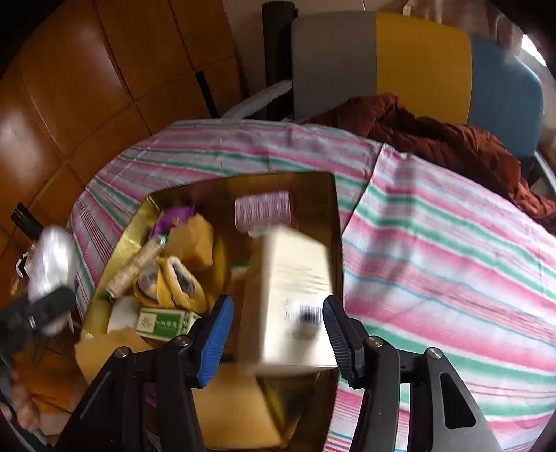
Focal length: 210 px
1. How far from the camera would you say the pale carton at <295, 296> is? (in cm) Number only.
12.7
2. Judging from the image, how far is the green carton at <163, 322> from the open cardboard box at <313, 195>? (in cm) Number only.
21.0
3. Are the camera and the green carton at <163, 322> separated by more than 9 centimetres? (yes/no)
Yes.
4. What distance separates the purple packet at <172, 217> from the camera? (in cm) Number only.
26.3
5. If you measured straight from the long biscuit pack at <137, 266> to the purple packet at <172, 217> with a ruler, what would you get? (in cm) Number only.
8.5
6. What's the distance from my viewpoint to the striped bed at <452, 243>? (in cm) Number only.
19.2
